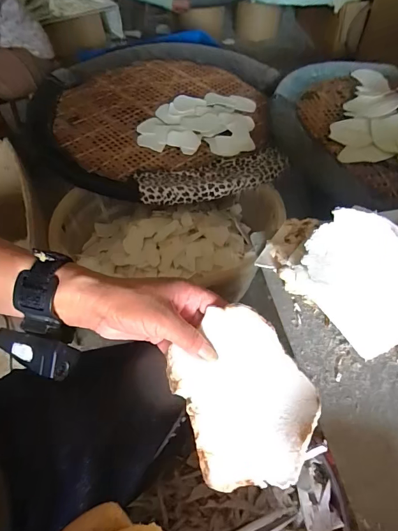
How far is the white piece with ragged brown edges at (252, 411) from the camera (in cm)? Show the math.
Endpoints: (230, 305), (230, 493)
True size ≈ 15.6 cm
Size in pixels = 493 - 305 = 188 px
Focal length ≈ 360 px
Depth = focal length · true size / size in pixels = 360 · 15.6 / 188 = 29.9 cm
